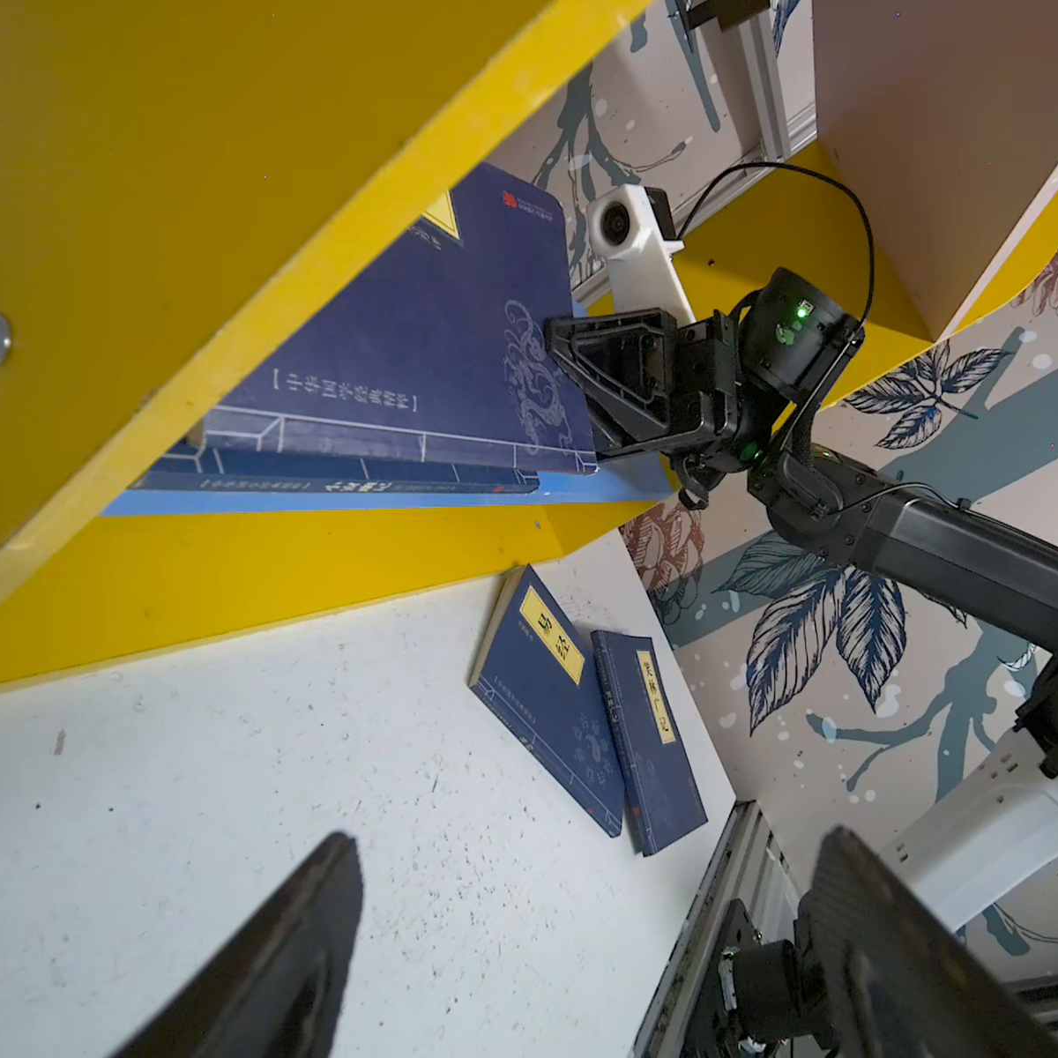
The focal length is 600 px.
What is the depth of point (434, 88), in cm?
8.3
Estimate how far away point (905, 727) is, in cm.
74.4
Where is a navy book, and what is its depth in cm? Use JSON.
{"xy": [532, 670], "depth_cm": 48.2}
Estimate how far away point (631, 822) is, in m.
0.532
